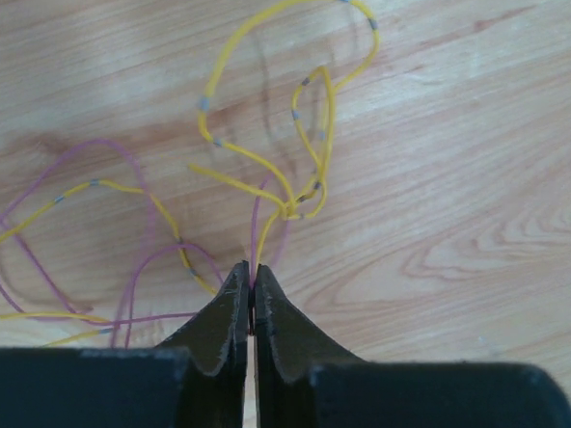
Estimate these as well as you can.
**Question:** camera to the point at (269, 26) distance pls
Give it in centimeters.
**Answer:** 13.4 centimeters

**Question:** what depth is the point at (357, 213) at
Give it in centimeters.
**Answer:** 16.1 centimeters

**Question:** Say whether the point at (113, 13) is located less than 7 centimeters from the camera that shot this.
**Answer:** nope

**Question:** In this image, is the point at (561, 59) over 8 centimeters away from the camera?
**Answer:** yep

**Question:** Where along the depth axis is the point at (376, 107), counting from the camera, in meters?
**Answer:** 0.149 meters

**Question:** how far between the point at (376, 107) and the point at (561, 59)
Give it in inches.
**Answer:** 2.7 inches

